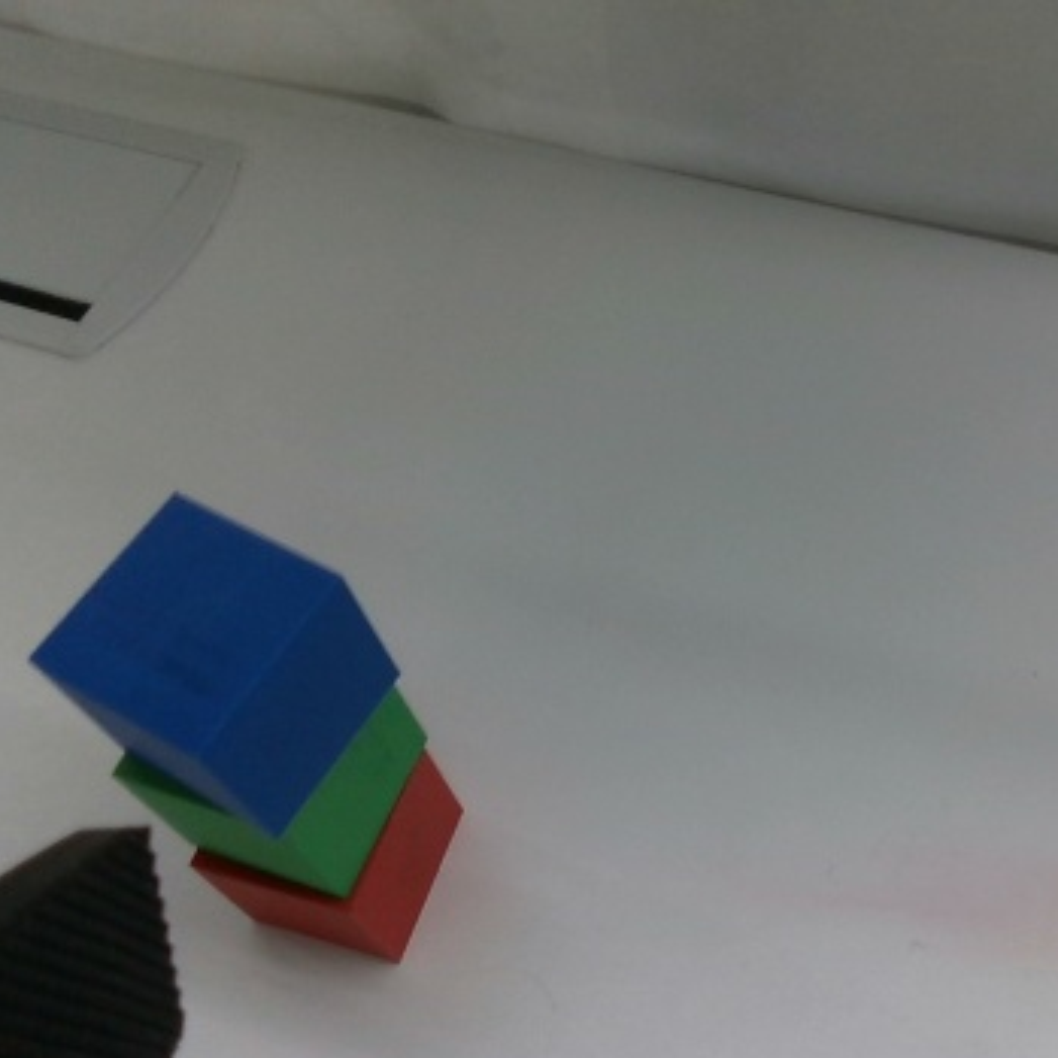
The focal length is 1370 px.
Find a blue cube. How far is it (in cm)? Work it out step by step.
Pixel: (216, 653)
Opposite edges: (108, 567), (343, 748)
Size in pixels = sqrt((343 - 108)^2 + (748 - 567)^2) = 297 px
Real size: about 6.9 cm
Distance from the camera = focal length * real size / size in pixels = 1370 * 6.9 / 297 = 31.8 cm
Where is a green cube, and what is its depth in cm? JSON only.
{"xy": [316, 853], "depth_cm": 34.7}
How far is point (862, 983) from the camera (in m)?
0.400
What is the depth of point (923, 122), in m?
0.528
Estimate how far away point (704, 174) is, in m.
0.587
